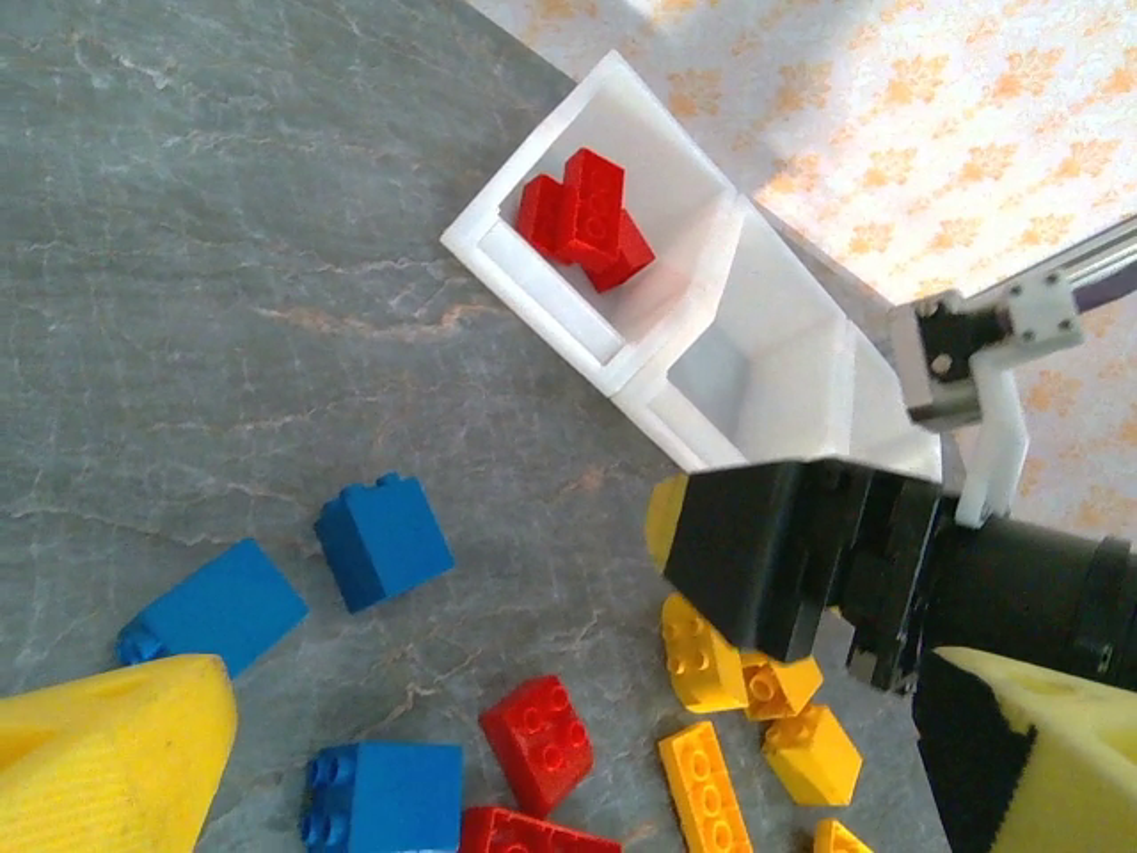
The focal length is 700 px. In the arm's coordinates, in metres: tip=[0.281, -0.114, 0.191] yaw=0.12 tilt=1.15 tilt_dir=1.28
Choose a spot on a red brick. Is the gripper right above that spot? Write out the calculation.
Red brick: pixel (537, 738)
Where the gripper would land: (184, 775)
Error right in the image ≈ 0.120 m
Error up in the image ≈ 0.019 m
Image right, in the arm's axes = (cos(yaw), sin(yaw)) = (cos(0.12), sin(0.12)) = (0.993, 0.120)
Image up, in the arm's axes = (-sin(yaw), cos(yaw)) = (-0.120, 0.993)
Move = error right × image right + error up × image up = 0.120 × (0.993, 0.120) + 0.019 × (-0.120, 0.993) = (0.117, 0.033) m
Goal = tip + move = (0.281, -0.114) + (0.117, 0.033) = (0.398, -0.081) m
Length of the move = √(0.117² + 0.033²) = 0.122 m
Lined up (within 0.02 m)? 0.122 ≥ 0.02, so no
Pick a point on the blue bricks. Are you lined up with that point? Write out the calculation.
Blue bricks: pixel (384, 539)
Where the gripper would land: (184, 775)
Error right in the image ≈ 0.040 m
Error up in the image ≈ 0.078 m
Image right, in the arm's axes = (cos(yaw), sin(yaw)) = (cos(0.12), sin(0.12)) = (0.993, 0.120)
Image up, in the arm's axes = (-sin(yaw), cos(yaw)) = (-0.120, 0.993)
Move = error right × image right + error up × image up = 0.040 × (0.993, 0.120) + 0.078 × (-0.120, 0.993) = (0.030, 0.082) m
Goal = tip + move = (0.281, -0.114) + (0.030, 0.082) = (0.311, -0.032) m
Length of the move = √(0.030² + 0.082²) = 0.087 m
Lined up (within 0.02 m)? 0.087 ≥ 0.02, so no
